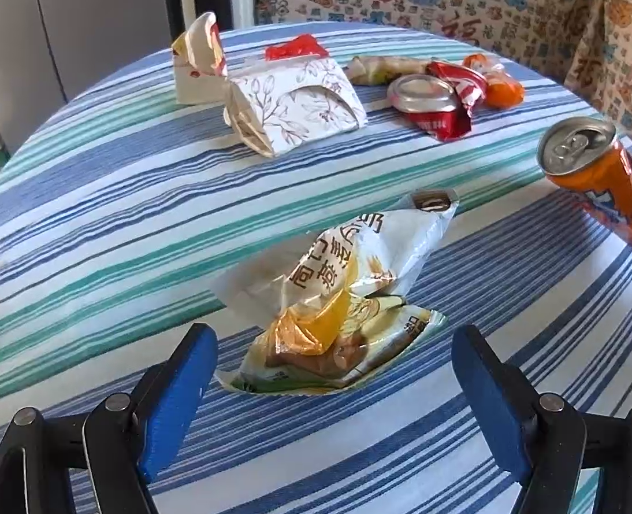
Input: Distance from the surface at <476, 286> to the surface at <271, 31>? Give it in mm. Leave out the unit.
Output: 387
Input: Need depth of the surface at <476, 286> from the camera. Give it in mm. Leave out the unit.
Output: 156
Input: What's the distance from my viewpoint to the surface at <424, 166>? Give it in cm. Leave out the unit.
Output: 20.9
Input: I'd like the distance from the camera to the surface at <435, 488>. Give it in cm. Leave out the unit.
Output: 10.4
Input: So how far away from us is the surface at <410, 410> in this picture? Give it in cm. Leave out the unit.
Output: 12.3
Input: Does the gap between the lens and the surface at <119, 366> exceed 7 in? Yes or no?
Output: No
